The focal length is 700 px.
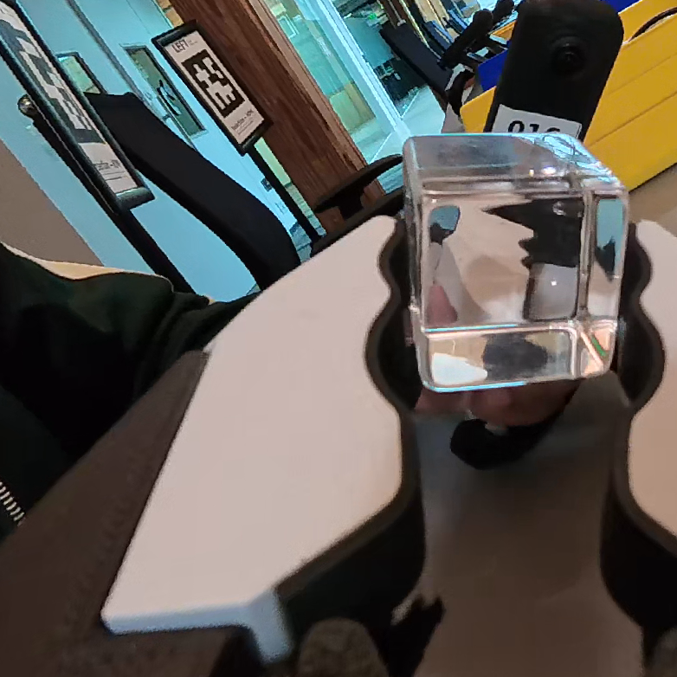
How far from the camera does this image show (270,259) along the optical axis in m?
1.236

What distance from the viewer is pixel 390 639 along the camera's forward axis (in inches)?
10.81

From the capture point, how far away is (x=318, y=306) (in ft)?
0.349

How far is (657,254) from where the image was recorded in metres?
0.105

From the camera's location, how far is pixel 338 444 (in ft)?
0.276

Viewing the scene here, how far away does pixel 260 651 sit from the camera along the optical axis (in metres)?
0.071

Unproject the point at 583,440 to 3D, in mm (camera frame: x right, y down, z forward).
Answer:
(107, 43, 292)

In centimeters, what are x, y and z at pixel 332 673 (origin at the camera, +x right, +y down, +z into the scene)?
(0.1, 2.7, 6.3)

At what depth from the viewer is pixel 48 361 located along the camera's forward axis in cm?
44.3

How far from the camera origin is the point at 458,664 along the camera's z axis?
242mm

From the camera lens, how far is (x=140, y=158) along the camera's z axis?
3.943 ft
